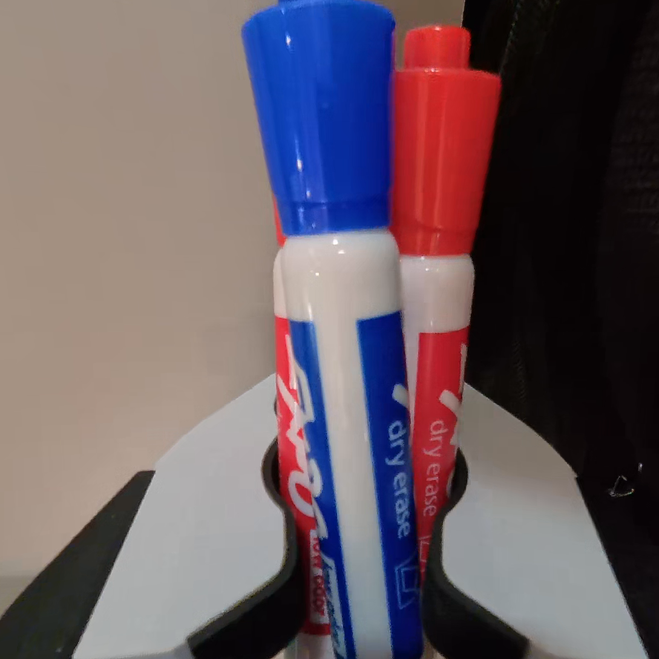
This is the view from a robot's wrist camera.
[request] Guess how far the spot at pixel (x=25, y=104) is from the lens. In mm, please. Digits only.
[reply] 147
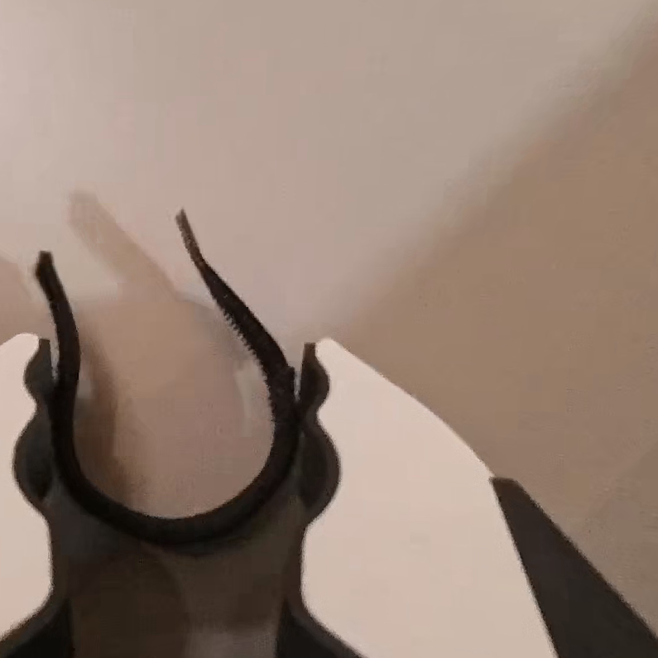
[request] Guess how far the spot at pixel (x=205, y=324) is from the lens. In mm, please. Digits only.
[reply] 158
